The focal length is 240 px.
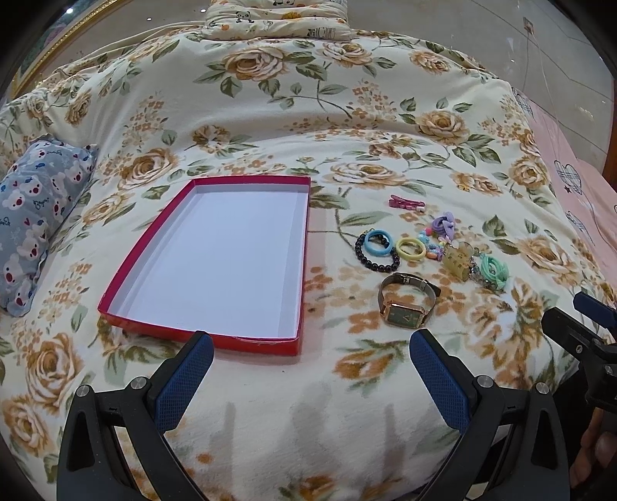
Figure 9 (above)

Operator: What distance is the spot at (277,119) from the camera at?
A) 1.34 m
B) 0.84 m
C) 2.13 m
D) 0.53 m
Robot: D) 0.53 m
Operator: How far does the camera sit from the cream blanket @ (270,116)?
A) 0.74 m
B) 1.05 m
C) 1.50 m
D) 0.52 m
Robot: D) 0.52 m
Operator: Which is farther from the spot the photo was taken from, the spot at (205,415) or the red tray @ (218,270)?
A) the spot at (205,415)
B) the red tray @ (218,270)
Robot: B) the red tray @ (218,270)
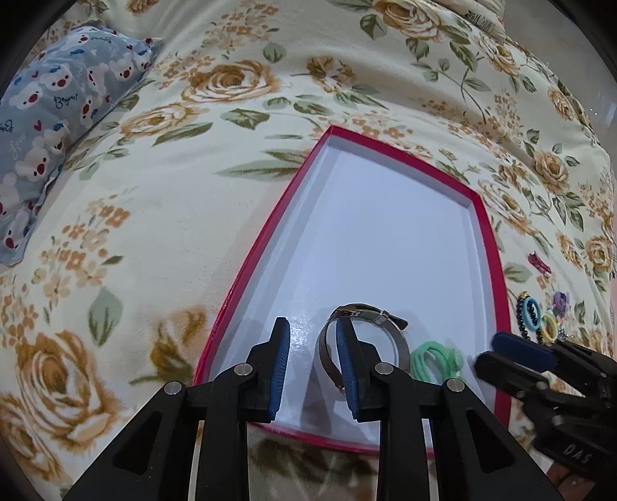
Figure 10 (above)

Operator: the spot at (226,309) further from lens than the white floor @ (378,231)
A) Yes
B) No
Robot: B) No
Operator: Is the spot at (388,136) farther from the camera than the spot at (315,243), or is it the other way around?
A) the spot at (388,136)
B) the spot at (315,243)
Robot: A) the spot at (388,136)
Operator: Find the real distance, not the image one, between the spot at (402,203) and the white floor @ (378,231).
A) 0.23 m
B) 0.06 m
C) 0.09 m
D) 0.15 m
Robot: B) 0.06 m
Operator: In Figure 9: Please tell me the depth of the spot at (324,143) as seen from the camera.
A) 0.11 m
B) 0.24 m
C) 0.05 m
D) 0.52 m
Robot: D) 0.52 m
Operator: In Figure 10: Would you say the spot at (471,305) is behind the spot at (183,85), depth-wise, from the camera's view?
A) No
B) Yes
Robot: A) No
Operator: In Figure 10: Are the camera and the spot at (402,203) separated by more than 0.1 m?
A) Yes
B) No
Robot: A) Yes
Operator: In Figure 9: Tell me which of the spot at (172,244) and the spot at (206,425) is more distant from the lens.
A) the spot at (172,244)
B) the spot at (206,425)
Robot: A) the spot at (172,244)
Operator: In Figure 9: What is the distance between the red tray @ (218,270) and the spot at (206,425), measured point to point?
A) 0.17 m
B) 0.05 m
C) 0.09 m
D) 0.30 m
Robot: A) 0.17 m
